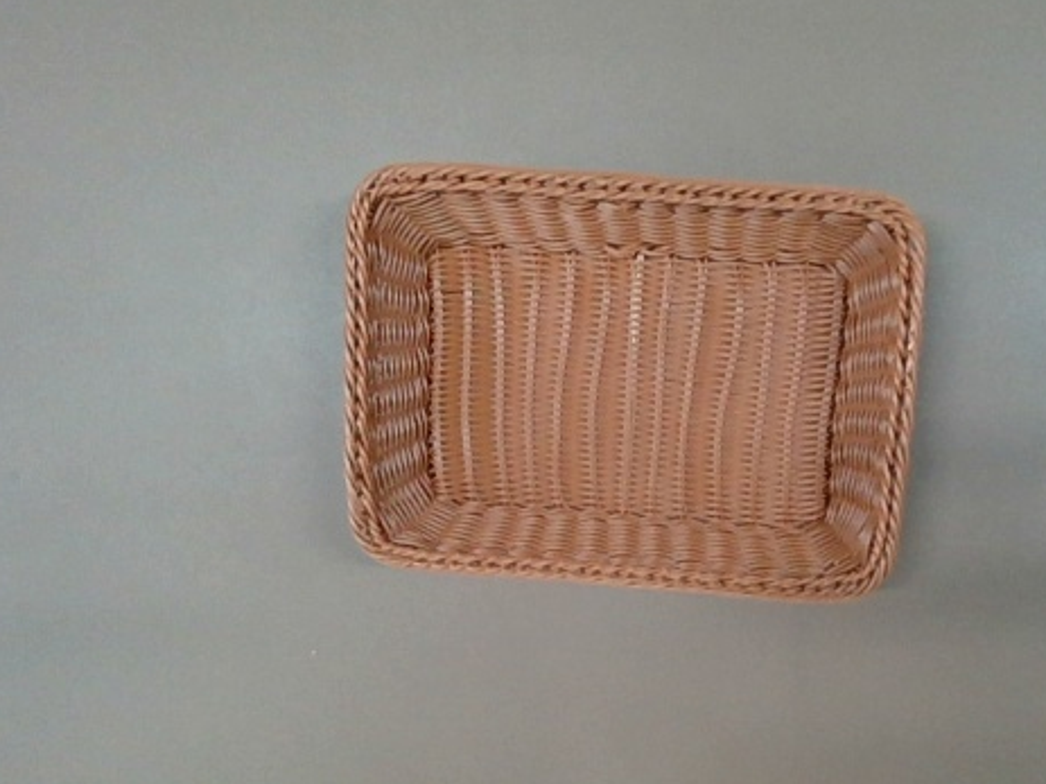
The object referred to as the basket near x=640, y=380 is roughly 34.4 centimeters long.
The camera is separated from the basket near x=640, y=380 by 58.5 centimeters.
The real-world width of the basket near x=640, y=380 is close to 24.3 centimeters.
